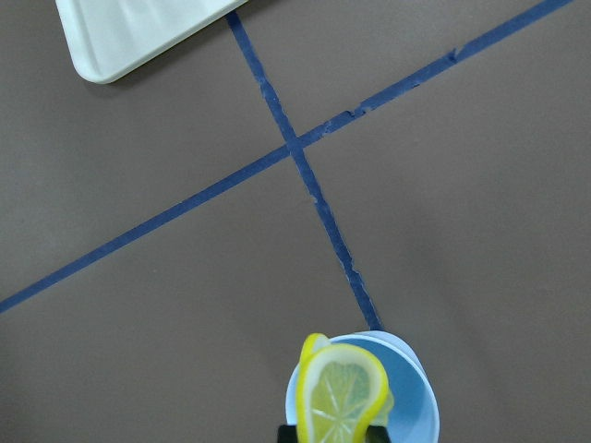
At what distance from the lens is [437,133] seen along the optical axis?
29.7 centimetres

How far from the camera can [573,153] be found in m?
0.271

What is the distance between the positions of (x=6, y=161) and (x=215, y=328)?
27.4 centimetres

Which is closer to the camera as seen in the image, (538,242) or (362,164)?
(538,242)

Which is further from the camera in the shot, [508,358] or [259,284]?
[259,284]

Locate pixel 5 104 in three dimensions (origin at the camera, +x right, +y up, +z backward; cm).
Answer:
(-29.0, 11.5, -42.3)

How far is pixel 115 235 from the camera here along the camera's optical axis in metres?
0.368

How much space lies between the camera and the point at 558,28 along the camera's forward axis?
0.281 m

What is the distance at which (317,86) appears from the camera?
327mm

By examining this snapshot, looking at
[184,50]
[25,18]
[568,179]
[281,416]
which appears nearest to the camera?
[568,179]

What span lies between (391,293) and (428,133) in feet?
0.376

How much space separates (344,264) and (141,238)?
0.572ft

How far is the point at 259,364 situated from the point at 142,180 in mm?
182

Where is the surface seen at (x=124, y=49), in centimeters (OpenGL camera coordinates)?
(-15.4, 15.3, -38.2)

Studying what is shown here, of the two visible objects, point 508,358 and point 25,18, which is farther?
point 25,18

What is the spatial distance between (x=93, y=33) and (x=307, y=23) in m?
0.207

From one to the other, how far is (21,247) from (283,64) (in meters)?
0.294

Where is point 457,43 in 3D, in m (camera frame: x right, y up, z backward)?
(0.113, 0.124, -0.299)

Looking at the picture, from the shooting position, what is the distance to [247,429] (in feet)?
1.040

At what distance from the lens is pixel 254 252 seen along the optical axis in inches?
12.95

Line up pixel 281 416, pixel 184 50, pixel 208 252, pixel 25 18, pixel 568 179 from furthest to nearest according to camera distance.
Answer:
pixel 25 18, pixel 184 50, pixel 208 252, pixel 281 416, pixel 568 179

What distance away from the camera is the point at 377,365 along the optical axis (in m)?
0.154

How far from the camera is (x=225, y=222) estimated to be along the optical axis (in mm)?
338
